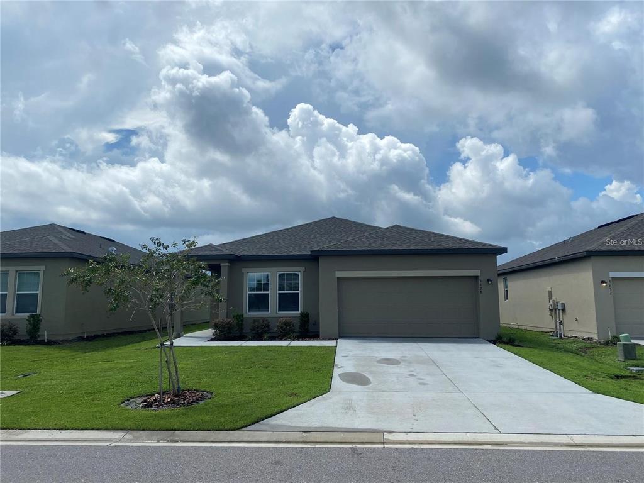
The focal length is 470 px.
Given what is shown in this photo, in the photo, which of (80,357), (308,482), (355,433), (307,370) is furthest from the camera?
(80,357)

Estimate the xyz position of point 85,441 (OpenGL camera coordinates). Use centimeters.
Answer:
(-320, -271, -632)

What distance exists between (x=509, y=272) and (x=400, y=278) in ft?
37.0

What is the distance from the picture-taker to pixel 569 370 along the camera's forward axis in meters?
10.9

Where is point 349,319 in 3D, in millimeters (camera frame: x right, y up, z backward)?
(957, -2718, -16328)

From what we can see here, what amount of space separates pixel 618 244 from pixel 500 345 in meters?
6.66

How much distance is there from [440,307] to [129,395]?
35.4 ft

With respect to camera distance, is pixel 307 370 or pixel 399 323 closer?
pixel 307 370

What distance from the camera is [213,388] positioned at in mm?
9062

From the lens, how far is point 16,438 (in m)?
6.46

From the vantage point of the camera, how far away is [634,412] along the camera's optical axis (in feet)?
24.8

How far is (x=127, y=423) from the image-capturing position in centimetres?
695

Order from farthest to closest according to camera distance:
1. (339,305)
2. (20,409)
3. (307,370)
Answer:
1. (339,305)
2. (307,370)
3. (20,409)

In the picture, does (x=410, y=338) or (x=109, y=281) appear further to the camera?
(x=410, y=338)

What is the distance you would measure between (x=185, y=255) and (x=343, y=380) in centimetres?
417

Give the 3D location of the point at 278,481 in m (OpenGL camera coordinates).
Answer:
(-0.46, -2.53, -4.91)

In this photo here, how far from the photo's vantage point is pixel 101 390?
8961 millimetres

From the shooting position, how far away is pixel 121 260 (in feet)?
27.5

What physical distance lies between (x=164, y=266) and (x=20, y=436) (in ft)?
10.7

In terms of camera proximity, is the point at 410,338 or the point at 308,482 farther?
the point at 410,338

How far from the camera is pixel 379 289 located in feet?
53.8

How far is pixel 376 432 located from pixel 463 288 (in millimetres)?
10562

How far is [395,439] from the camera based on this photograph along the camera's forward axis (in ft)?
20.6
